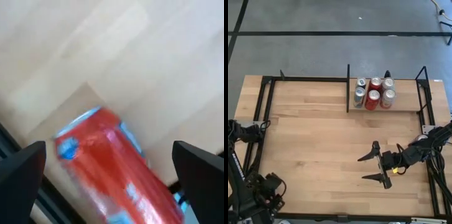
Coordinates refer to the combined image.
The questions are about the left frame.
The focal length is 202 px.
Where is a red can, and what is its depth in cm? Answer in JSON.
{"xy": [104, 168], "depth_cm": 16.3}
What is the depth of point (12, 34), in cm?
22.0
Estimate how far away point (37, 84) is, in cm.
22.6
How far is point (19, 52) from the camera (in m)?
0.223
